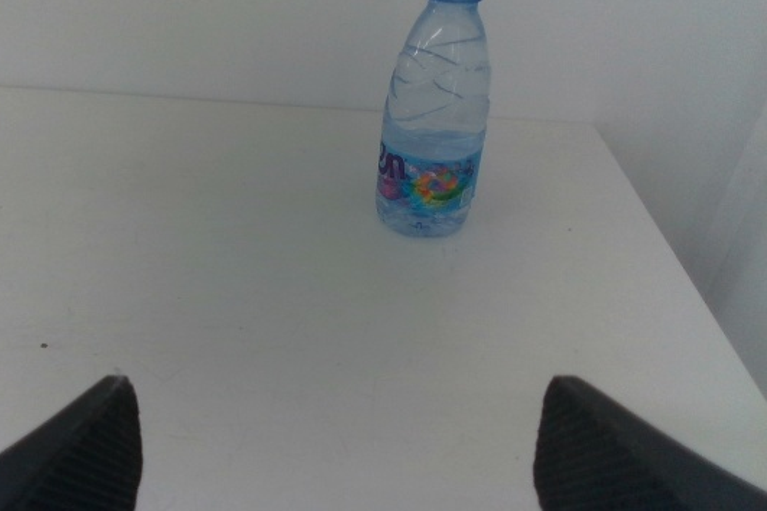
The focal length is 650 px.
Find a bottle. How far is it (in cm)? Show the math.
Position in the image: (435, 119)
Endpoints: (386, 104), (486, 119)
Span in the image = sqrt((486 - 386)**2 + (119 - 104)**2) = 101 px
Real span ~ 6.2 cm
Depth = focal length * real span / span in the image = 650 * 6.2 / 101 = 39.9 cm
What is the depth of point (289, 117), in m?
0.595
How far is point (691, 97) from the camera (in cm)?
59.0
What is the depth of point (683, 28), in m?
0.556
